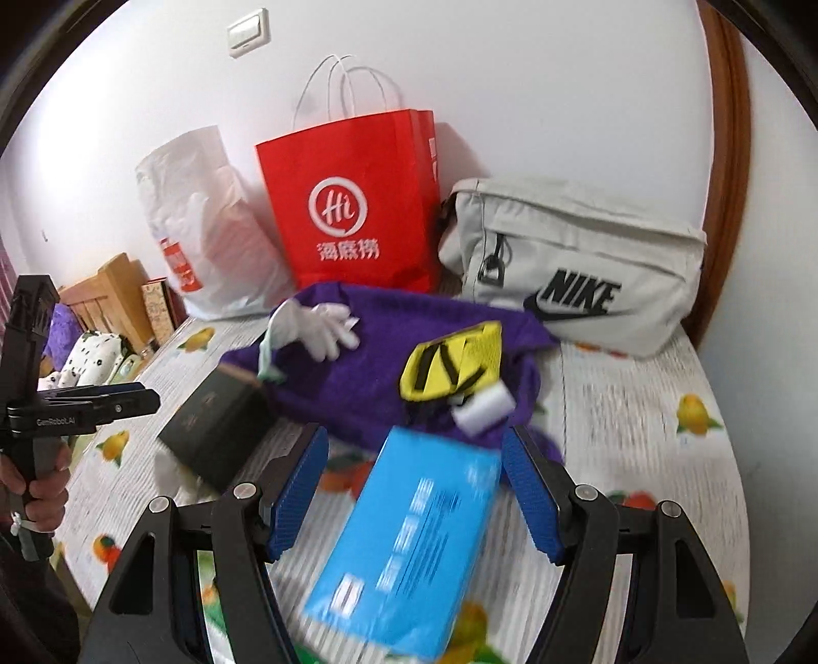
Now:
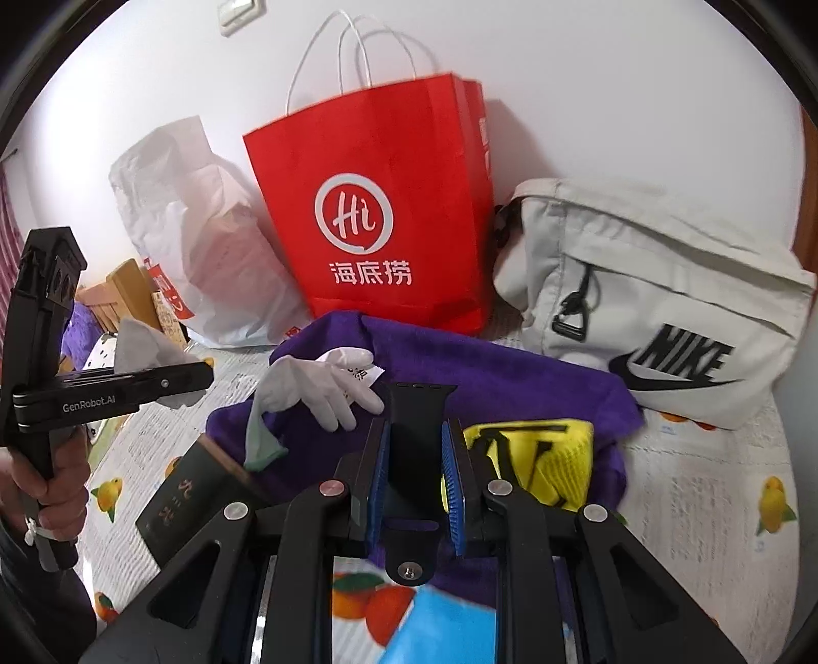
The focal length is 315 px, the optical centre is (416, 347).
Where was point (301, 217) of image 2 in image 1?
[298, 209]
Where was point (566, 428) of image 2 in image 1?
[483, 328]
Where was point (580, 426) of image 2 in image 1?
[491, 325]
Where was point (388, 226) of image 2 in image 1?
[363, 215]
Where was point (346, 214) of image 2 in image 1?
[333, 206]
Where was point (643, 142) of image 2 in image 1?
[557, 148]
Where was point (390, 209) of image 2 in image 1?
[365, 203]
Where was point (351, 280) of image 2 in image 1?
[333, 256]
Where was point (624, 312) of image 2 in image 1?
[528, 264]
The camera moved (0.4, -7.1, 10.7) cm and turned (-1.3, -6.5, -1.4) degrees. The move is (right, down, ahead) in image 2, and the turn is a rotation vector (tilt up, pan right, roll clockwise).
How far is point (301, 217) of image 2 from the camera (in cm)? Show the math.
Match in image 1: (298, 209)
Lens distortion: too large to triangulate
Depth by eye ≈ 29.5 cm
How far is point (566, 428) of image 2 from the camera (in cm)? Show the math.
Match in image 1: (483, 328)
Lens distortion: too large to triangulate
Depth by eye ≈ 17.1 cm
